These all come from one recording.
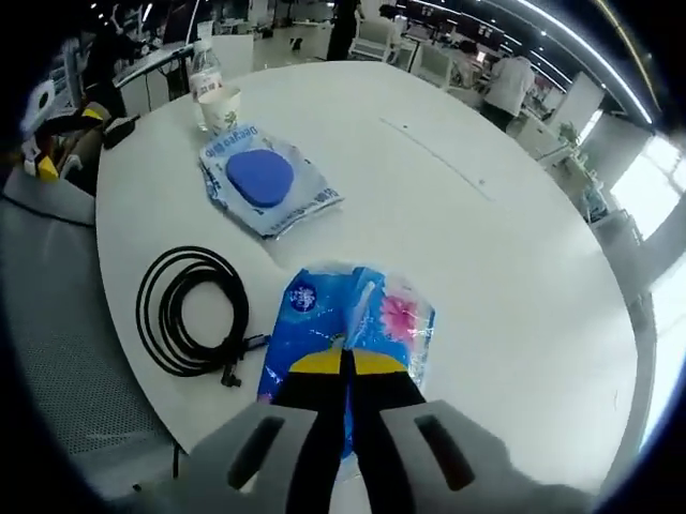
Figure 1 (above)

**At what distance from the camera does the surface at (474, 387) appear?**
7.6 inches

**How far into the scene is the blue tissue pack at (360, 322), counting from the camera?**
4.4 inches

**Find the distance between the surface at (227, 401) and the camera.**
5.8 inches

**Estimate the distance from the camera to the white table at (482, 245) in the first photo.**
11.7 inches

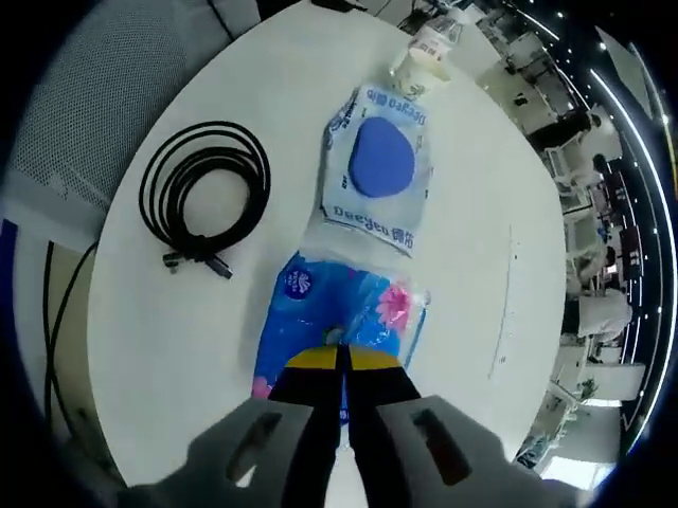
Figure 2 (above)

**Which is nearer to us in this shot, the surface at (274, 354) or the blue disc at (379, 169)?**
The surface at (274, 354)

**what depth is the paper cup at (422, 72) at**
8.2 inches

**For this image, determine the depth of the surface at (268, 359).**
4.8 inches

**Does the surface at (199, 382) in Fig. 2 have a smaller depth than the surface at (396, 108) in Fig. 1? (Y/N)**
Y

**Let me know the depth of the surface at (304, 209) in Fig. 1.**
9.4 inches

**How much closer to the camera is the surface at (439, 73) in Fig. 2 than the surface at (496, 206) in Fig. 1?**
5.4 inches

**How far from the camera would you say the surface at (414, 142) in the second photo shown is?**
10.1 inches

